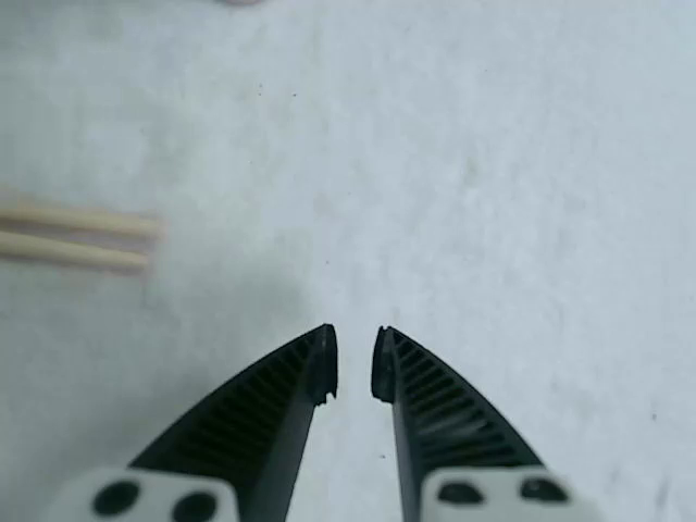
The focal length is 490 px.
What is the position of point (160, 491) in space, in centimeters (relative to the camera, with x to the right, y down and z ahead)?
(-3.0, 3.4, 7.3)

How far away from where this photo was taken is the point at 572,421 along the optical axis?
170 mm

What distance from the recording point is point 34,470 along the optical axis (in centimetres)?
11.6

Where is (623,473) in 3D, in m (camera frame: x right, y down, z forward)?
(0.093, 0.075, 0.173)

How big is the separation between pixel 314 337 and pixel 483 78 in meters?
0.125

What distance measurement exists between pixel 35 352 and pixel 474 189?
0.464ft

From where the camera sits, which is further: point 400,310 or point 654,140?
point 654,140

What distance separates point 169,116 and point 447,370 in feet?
0.350

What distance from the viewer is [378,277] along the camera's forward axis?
0.514 ft

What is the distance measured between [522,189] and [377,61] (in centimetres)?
7.1

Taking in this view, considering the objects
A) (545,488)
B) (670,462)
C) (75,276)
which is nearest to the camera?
(545,488)

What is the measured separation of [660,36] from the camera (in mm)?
229

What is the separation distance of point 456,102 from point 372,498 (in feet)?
0.448

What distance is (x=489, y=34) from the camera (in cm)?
19.3

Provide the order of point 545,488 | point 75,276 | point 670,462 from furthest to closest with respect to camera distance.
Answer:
point 670,462, point 75,276, point 545,488

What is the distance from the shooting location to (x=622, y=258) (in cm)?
19.3

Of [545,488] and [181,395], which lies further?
[181,395]

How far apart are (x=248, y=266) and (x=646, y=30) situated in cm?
21.4

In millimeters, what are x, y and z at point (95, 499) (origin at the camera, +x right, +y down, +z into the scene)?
(-39, 35, 72)

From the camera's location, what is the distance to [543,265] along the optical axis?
18.0cm

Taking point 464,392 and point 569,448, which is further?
point 569,448

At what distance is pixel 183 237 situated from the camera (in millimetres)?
139

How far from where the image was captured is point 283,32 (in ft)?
0.534
